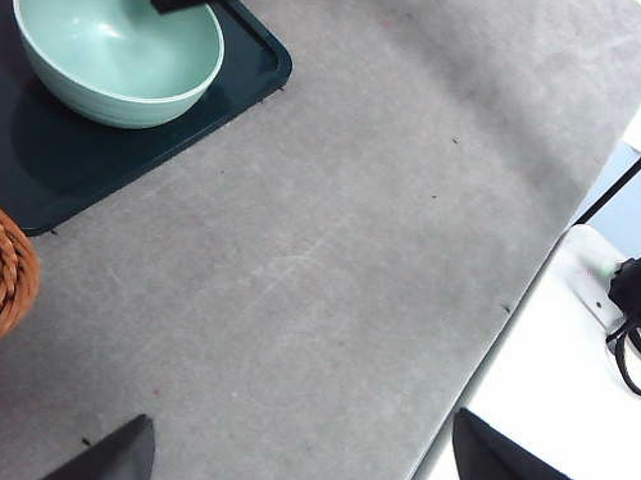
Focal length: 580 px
Q: Which way and how far, horizontally and vertically, to line the fingers up with the bowl at x=118, y=51? A rough figure will do.
A: Left by 13 centimeters, up by 8 centimeters.
Q: Which way and how far, horizontally and vertically, to line the fingers up with the tray at x=78, y=160? A rough figure will do.
A: Left by 14 centimeters, up by 2 centimeters.
Q: Guess how far the bowl at x=118, y=51 is from the lens. A rough figure will do.
A: 40 centimeters.
Q: Please estimate how far the tray at x=78, y=160 lies ahead of the gripper tips along its pointing axis. A rough figure will do.
A: 26 centimeters.
